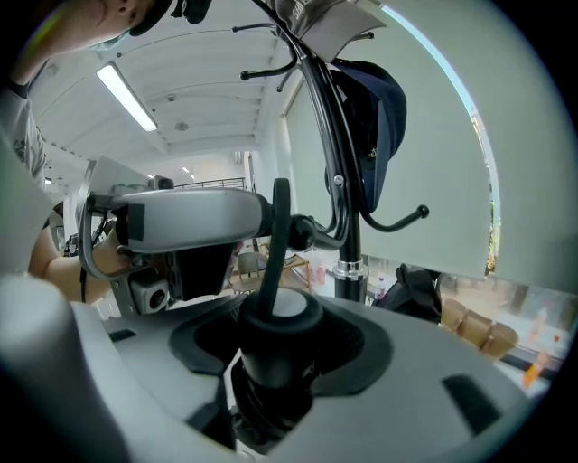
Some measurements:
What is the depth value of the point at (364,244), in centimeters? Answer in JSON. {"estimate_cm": 87.8}
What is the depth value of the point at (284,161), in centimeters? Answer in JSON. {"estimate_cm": 169.7}
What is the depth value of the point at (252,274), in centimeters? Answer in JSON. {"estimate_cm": 165.8}
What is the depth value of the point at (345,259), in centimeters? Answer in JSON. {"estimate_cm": 18.2}
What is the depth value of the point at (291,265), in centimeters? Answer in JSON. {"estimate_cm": 113.9}
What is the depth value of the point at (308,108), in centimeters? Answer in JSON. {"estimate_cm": 114.5}
